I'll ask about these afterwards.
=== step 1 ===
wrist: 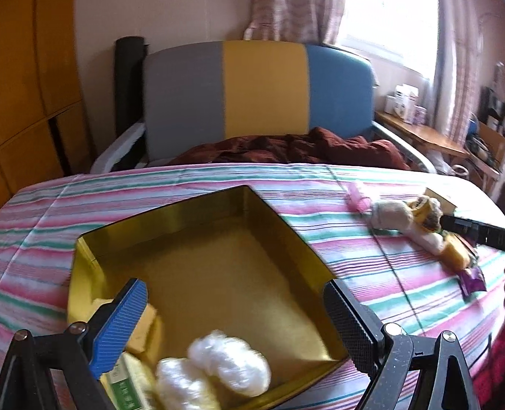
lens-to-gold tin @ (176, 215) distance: 0.326 meters
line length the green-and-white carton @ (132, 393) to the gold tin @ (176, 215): 0.250 meters
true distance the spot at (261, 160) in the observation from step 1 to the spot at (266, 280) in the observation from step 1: 0.499 meters
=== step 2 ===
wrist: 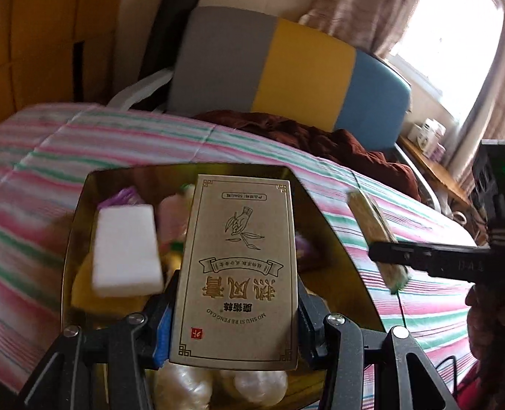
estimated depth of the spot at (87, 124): 0.378 meters
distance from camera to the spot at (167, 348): 0.072 meters
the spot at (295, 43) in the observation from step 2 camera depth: 0.786 meters
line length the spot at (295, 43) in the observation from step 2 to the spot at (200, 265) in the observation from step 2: 1.020 meters
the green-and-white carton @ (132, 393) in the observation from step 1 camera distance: 0.124 meters
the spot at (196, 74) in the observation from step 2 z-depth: 0.846 meters
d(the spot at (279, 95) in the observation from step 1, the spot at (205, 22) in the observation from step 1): 0.609 meters
